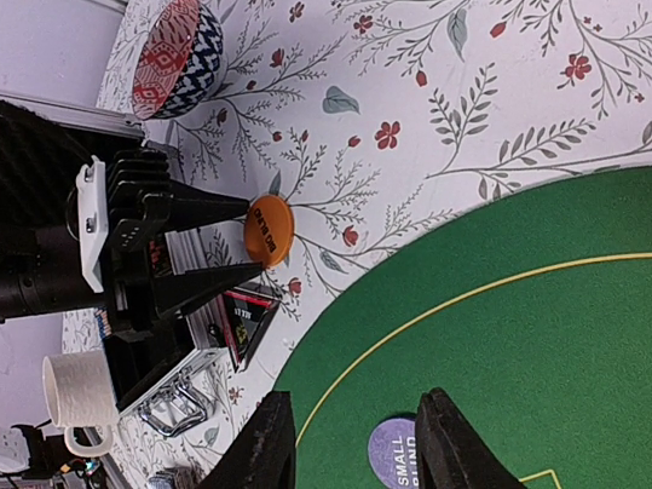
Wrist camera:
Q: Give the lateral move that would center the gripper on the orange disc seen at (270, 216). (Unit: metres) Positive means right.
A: -0.053
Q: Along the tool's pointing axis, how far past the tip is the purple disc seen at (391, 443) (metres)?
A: 0.053
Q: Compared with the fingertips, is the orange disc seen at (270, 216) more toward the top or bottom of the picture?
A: top
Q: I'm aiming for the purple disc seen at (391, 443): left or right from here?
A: right
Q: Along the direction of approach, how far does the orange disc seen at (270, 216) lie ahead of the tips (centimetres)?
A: 18.0
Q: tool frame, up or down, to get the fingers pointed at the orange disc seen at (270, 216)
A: down
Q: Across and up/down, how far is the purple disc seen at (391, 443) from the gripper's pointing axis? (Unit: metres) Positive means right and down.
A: [0.021, 0.110]
